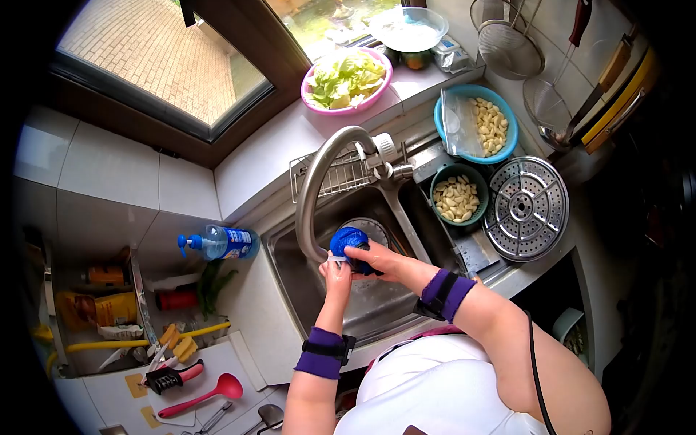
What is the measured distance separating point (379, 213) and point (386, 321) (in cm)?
36.8

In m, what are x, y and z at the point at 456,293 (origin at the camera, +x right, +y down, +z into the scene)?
(0.181, 0.128, 0.330)

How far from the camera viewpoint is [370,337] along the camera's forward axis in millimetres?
543

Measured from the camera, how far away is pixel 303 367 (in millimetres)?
349

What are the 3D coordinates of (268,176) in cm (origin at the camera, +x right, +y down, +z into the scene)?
(-21.5, -11.0, 57.4)

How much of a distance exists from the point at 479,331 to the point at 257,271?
2.085ft

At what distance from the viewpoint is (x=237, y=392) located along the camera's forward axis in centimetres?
44.6

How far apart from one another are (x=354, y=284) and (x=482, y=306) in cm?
54.1

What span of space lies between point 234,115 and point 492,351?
0.81 metres

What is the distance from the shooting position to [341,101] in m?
0.46

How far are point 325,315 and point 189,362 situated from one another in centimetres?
48.4

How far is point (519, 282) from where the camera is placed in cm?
42.6

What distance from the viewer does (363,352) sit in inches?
20.70

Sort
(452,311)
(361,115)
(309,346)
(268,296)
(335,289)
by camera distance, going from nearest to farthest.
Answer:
1. (452,311)
2. (309,346)
3. (335,289)
4. (361,115)
5. (268,296)

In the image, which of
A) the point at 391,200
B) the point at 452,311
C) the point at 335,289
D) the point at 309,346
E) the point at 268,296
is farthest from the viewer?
the point at 268,296

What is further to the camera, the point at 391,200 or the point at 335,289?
the point at 391,200

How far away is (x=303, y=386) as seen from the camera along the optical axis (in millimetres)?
316

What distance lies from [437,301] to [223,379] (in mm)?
637

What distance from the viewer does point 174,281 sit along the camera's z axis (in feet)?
2.17

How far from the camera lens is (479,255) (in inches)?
19.84

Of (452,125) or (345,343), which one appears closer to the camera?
(345,343)

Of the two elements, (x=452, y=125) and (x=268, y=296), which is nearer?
(x=452, y=125)

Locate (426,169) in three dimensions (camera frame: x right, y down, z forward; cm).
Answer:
(21.0, -13.0, 56.6)
